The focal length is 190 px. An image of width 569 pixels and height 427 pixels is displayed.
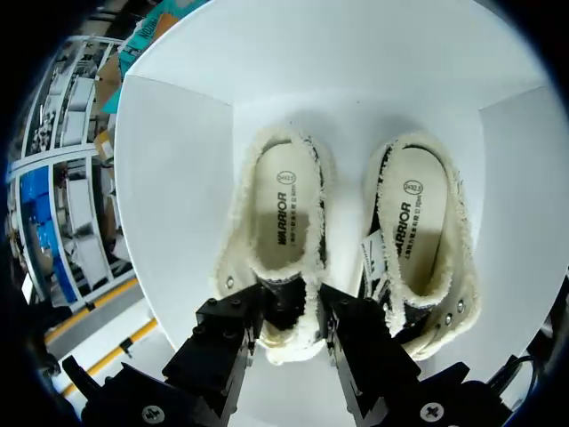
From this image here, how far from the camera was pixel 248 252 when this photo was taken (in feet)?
0.469

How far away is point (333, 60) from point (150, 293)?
0.711 ft

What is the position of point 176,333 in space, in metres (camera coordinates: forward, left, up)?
(0.117, 0.099, -0.096)

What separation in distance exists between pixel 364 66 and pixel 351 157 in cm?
8.7

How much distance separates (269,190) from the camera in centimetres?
17.0

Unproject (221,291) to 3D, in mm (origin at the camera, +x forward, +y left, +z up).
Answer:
(124, 52, -52)

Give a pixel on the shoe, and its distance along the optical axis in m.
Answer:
(284, 222), 0.174 m

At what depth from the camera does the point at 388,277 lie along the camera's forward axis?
0.327ft

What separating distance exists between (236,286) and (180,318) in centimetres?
6.2

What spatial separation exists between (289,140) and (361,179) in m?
0.075

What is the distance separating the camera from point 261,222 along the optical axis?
0.179 m

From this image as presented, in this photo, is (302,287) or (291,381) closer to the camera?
(302,287)

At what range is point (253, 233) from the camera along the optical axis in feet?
0.544

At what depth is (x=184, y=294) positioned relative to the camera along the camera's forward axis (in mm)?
133

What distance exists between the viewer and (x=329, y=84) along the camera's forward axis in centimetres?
14.2

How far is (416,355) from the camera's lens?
10.5 centimetres

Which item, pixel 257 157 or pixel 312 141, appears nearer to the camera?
pixel 312 141

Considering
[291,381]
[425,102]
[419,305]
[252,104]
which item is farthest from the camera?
[291,381]
